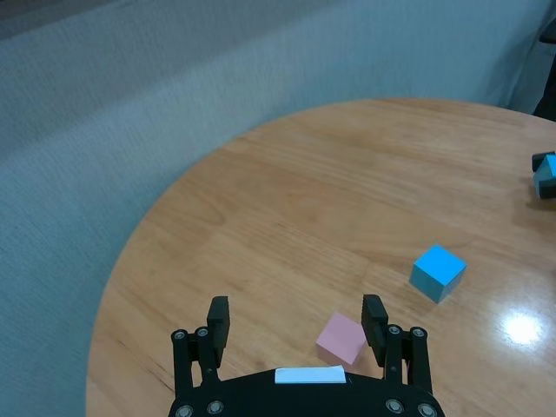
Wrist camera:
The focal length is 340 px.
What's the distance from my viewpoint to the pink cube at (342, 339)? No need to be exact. 25 cm.
